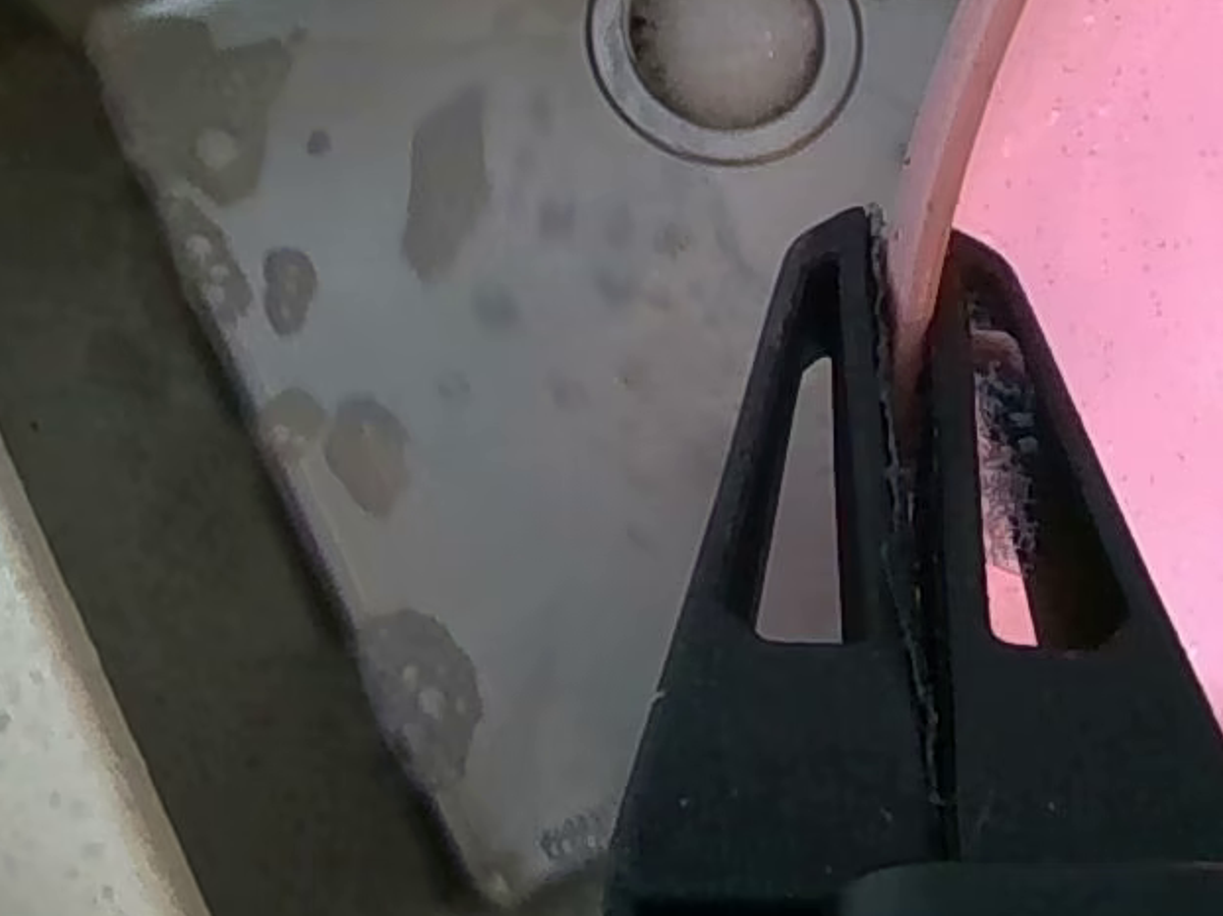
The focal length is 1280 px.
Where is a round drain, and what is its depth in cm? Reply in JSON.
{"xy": [726, 36], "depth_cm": 54.9}
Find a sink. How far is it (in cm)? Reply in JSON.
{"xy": [439, 183], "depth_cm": 51.5}
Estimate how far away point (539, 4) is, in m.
0.539
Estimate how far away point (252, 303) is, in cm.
49.3
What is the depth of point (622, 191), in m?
0.526
